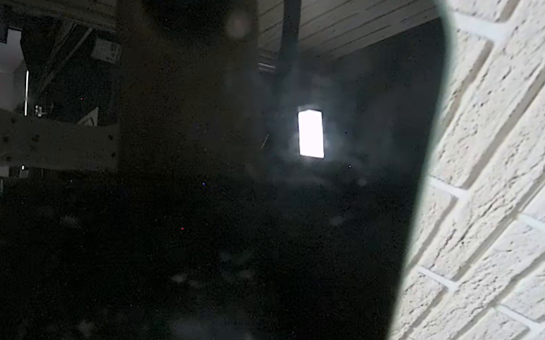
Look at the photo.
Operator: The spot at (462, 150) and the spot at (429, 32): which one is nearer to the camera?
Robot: spot at (429, 32)
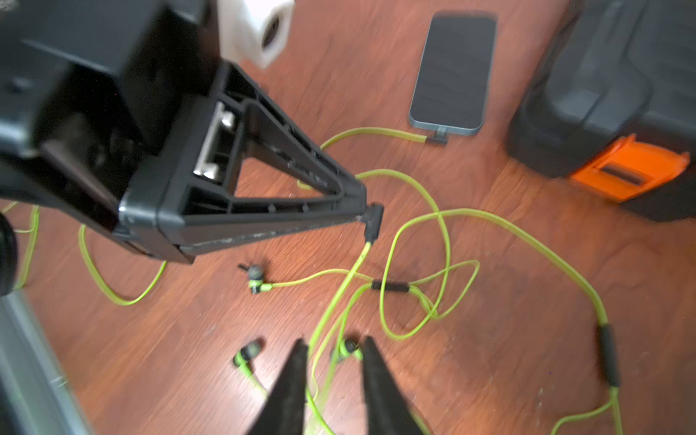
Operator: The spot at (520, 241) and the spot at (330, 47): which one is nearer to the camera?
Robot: spot at (520, 241)
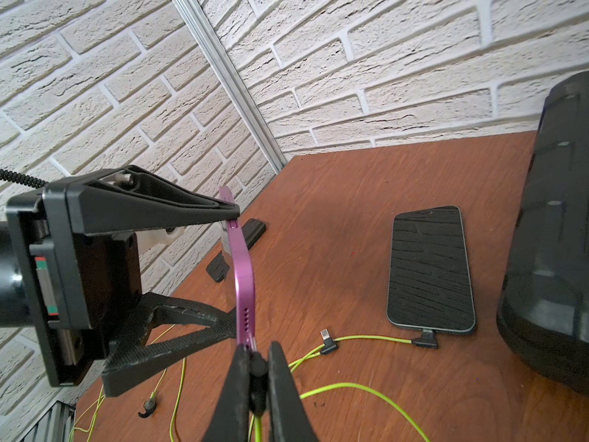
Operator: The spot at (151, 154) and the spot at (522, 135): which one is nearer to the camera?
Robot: spot at (522, 135)
